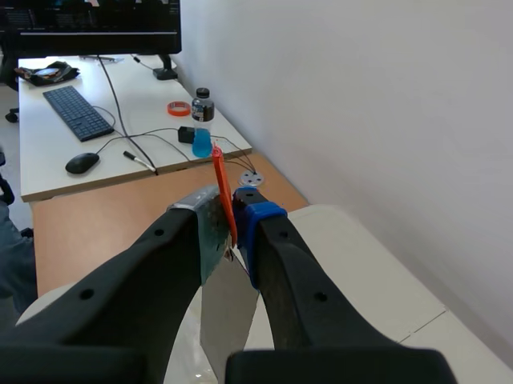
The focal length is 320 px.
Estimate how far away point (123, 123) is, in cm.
113.0
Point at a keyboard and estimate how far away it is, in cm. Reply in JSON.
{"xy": [78, 115], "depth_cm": 111.0}
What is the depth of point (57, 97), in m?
1.187
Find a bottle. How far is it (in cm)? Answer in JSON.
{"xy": [203, 110], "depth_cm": 92.9}
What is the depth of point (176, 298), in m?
0.092
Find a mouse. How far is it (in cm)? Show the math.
Pixel: (81, 163)
Endpoints: (67, 170), (98, 155)
Span in the image = √((98 − 67)² + (170 − 155)²) = 34 px
True span ≈ 9.7 cm
Distance = focal length × true span ÷ span in the image = 320 × 9.7 ÷ 34 = 91.3 cm
